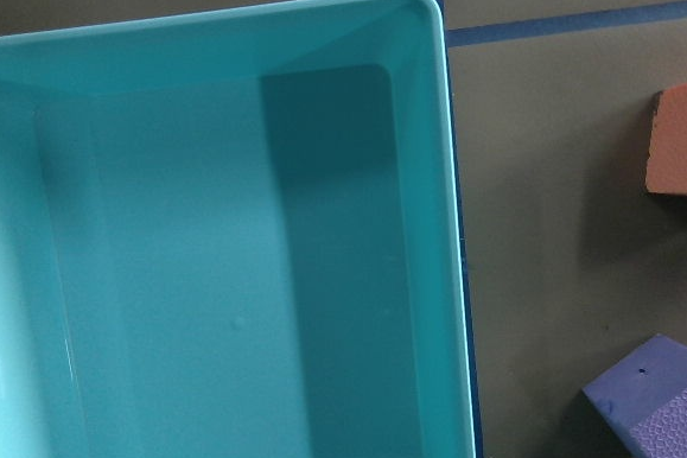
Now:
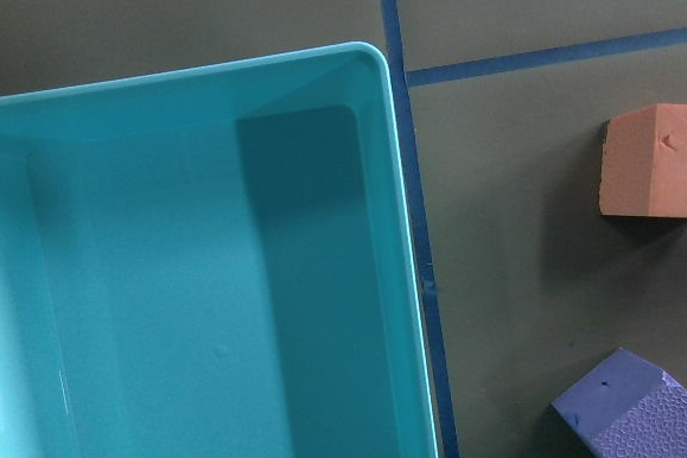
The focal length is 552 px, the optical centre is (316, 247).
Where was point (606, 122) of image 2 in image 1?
[659, 93]
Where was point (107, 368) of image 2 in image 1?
[115, 338]
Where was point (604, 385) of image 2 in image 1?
[641, 372]
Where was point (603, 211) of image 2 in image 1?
[649, 189]
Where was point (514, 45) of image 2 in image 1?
[564, 5]
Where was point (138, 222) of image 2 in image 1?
[151, 184]
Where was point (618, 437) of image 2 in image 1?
[659, 427]
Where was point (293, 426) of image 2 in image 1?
[310, 404]
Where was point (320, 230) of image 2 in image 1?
[347, 199]
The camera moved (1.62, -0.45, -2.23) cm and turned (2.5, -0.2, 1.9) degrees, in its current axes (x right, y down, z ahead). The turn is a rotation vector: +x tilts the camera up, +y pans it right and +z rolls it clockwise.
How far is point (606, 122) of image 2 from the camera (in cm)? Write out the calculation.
Match in image 1: (659, 93)
Lens distortion: small
With the camera's turn undone = (659, 93) rotated by (-2.5, 0.2, -1.9) degrees = (653, 107)
Parallax in x = 653 - 606 = 47 px
Pixels from centre = 653 - 316 = 337 px
Depth = (focal length * move right - pixels from centre * move ahead) / parallax = (552 * 1.62 - 337 * (-2.23)) / 47 = (894.24 - (-751.51)) / 47 = 1645.75 / 47 = 35.0 cm
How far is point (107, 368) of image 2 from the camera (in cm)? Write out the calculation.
Match in image 1: (115, 338)
Lens distortion: small
With the camera's turn undone = (115, 338) rotated by (-2.5, 0.2, -1.9) degrees = (119, 369)
Parallax in x = 119 - 107 = 12 px
Pixels from centre = 119 - 316 = -197 px
Depth = (focal length * move right - pixels from centre * move ahead) / parallax = (552 * 1.62 - (-197) * (-2.23)) / 12 = (894.24 - 439.31) / 12 = 454.93 / 12 = 37.9 cm
